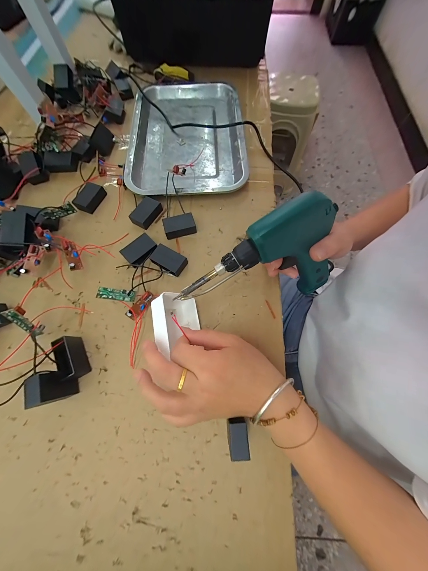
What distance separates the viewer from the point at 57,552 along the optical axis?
0.185 metres

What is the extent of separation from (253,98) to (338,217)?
1197 millimetres

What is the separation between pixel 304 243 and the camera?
0.211 m

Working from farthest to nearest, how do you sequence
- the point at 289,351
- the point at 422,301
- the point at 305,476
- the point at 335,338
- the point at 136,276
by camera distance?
the point at 289,351 → the point at 136,276 → the point at 335,338 → the point at 305,476 → the point at 422,301

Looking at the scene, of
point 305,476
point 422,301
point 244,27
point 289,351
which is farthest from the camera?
point 244,27

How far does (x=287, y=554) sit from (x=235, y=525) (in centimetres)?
5.2

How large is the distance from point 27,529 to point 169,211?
407 millimetres

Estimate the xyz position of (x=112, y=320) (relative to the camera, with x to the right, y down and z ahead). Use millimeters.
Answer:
(-138, 47, 262)

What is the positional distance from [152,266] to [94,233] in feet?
0.372

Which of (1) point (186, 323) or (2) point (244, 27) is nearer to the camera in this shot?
(1) point (186, 323)

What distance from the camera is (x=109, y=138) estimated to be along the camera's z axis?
1.225 ft

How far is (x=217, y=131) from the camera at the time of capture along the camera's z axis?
0.376m

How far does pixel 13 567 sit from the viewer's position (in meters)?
0.181

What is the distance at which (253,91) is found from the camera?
43.9cm

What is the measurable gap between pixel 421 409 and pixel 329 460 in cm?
9.4

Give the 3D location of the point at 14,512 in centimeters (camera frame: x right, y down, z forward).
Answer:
(-20.4, 23.1, 19.5)

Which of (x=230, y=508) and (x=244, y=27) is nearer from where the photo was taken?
(x=230, y=508)

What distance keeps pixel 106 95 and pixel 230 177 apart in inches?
12.16

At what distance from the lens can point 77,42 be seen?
556 millimetres

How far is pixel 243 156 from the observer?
1.109ft

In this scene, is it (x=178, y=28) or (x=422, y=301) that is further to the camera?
(x=178, y=28)

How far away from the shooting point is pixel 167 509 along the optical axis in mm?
195

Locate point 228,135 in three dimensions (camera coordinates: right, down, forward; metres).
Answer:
(0.028, -0.294, 0.376)
